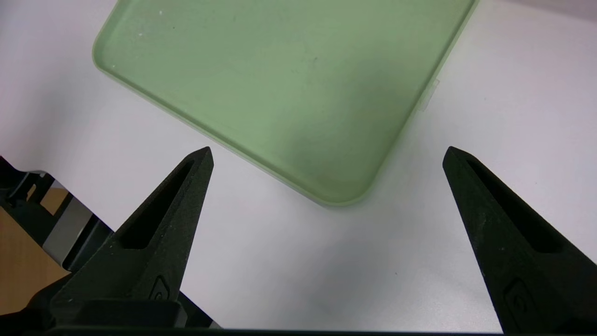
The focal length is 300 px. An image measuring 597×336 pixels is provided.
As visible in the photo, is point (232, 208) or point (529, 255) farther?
point (232, 208)

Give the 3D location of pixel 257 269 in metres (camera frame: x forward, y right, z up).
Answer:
(0.271, -0.039, -0.089)

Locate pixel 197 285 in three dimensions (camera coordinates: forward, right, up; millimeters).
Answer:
(284, -98, -109)

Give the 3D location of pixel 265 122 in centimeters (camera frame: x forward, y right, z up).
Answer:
(29.6, -3.4, 4.7)

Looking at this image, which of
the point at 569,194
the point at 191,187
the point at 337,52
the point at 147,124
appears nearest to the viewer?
the point at 191,187

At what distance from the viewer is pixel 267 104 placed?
299 millimetres

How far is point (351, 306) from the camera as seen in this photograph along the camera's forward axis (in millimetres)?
243

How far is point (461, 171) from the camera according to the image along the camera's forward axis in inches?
3.97

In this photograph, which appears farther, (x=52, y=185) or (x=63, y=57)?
(x=52, y=185)

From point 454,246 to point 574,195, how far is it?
90 millimetres

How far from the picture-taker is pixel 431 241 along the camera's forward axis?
9.28 inches

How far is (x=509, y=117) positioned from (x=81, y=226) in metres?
0.579

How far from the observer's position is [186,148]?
0.318m

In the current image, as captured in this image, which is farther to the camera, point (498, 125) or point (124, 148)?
point (124, 148)

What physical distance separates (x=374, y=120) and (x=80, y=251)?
19.62 inches

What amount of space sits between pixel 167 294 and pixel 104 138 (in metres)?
0.347

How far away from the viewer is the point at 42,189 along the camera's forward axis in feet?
1.729

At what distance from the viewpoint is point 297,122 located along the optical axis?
0.938 ft

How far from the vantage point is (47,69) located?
40.7 centimetres

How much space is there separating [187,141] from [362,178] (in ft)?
0.613

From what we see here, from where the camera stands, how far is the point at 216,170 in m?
0.302

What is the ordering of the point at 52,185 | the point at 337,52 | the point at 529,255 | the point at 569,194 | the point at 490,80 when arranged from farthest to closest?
1. the point at 52,185
2. the point at 337,52
3. the point at 490,80
4. the point at 569,194
5. the point at 529,255

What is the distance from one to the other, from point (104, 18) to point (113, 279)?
0.457 m
